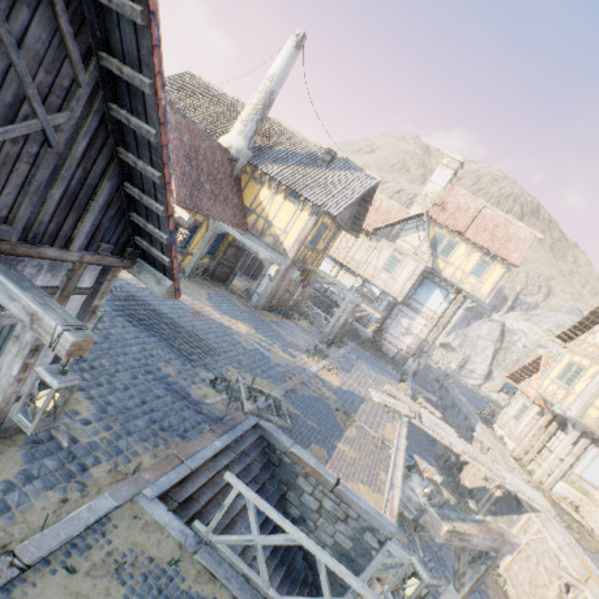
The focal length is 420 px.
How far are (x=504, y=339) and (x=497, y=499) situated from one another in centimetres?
4559

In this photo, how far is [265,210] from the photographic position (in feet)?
68.6

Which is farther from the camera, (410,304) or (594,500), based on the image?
(410,304)

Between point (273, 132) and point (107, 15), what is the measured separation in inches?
822

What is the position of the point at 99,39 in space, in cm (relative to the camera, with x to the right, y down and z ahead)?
(-165, -215, 346)

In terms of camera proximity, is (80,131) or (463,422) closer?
(80,131)

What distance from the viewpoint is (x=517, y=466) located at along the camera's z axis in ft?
72.3

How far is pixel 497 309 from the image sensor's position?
2546 inches

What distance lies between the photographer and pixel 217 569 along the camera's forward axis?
5835 millimetres

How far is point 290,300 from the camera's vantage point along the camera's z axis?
77.0 ft

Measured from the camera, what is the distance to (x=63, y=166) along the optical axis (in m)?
3.88

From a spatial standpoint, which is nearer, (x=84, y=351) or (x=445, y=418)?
(x=84, y=351)

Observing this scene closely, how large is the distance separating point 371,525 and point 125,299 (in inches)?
361

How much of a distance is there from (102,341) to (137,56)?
7644mm

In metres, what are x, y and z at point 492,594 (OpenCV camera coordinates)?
(7.56, 11.56, 16.30)

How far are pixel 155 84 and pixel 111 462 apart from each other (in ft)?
18.4

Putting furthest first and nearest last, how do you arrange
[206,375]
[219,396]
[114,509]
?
[206,375]
[219,396]
[114,509]

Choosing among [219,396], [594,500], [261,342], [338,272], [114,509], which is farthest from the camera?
[338,272]

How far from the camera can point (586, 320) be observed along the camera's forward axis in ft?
74.7

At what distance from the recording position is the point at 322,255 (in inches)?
984

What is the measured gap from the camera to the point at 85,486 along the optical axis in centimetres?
583

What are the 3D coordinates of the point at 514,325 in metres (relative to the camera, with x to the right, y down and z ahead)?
(32.02, 3.92, 62.58)

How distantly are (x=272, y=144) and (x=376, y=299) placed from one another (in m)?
13.2
